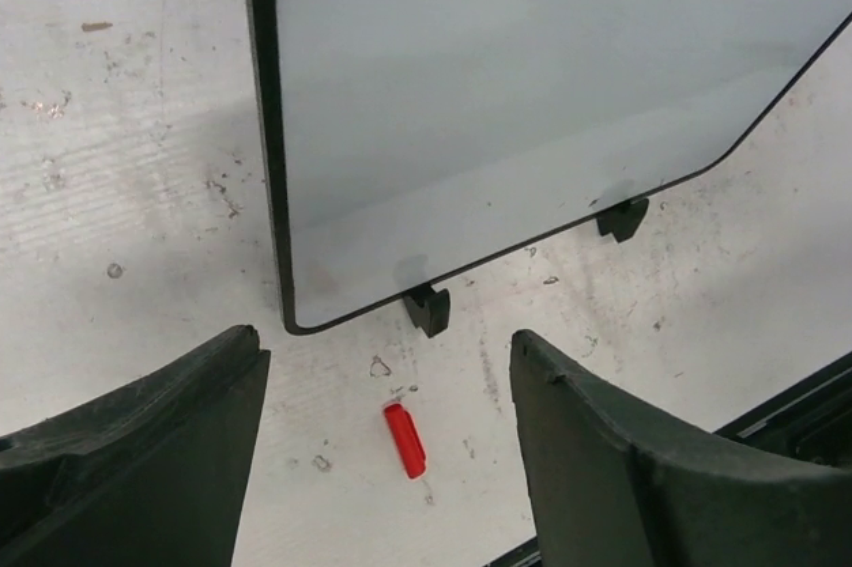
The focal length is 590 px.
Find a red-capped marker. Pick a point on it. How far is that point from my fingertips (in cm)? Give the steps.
Where the fingertips would meet: at (383, 339), depth ≈ 14.9 cm
Red-capped marker: at (400, 424), depth ≈ 32.6 cm
Ahead = object depth − fingertip depth = 32.6 − 14.9 = 17.7 cm
Right of the fingertips ≈ 0.4 cm
Down from the fingertips ≈ 6.7 cm
Straight-line distance = √(ahead² + right² + down²) = √(17.7² + 0.4² + 6.7²) = 18.9 cm
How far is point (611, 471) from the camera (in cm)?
7.4
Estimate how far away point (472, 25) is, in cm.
16.9
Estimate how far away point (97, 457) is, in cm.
7.1
